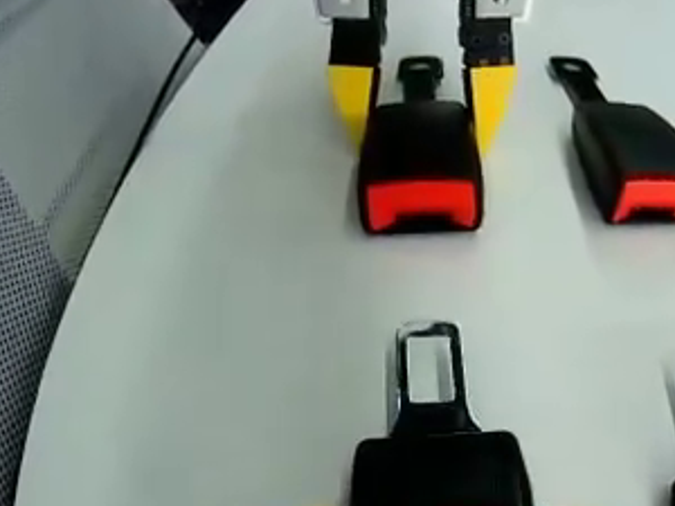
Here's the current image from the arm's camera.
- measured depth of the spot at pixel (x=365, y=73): 8 inches
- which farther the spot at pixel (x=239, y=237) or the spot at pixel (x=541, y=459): The spot at pixel (x=239, y=237)
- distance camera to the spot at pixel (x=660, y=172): 7 inches
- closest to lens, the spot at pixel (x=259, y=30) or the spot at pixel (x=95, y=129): The spot at pixel (x=95, y=129)
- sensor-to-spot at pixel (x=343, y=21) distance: 8 inches
